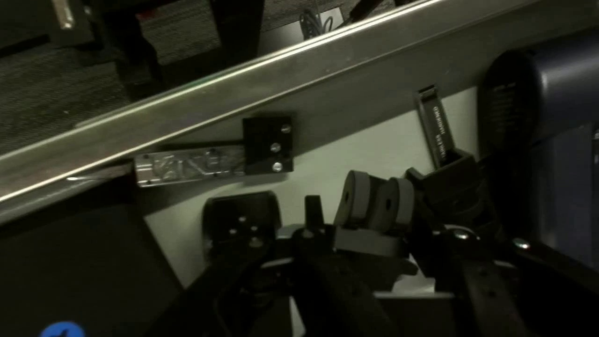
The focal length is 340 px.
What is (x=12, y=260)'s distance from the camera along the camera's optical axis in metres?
0.179

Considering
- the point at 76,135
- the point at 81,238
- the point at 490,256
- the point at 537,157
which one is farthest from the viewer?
the point at 537,157

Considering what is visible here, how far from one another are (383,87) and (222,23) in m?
0.384

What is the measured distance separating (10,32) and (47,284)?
14.3 centimetres

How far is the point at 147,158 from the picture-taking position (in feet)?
0.652

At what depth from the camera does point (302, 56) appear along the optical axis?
15.5 centimetres

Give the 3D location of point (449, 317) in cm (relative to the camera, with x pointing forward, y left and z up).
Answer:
(8.9, -3.8, -3.8)

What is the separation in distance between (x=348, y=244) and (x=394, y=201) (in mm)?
27

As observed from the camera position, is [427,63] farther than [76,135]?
Yes

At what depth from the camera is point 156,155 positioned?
199 mm

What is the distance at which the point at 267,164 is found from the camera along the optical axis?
0.212 metres

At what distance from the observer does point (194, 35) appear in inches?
37.50

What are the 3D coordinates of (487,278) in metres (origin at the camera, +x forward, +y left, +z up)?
(0.095, -0.051, -0.030)

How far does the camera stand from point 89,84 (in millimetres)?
950

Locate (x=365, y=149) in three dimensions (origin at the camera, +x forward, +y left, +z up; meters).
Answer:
(0.238, -0.044, 0.015)

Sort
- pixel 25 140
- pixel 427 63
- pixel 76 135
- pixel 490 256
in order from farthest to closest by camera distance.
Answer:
pixel 25 140 → pixel 427 63 → pixel 76 135 → pixel 490 256

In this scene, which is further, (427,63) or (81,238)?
(427,63)

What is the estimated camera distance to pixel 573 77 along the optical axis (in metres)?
0.194

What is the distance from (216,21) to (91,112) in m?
0.643

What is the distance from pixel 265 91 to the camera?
15.6cm

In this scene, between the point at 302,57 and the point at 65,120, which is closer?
the point at 302,57

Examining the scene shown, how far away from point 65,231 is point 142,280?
0.048 m

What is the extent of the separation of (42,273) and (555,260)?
0.757ft
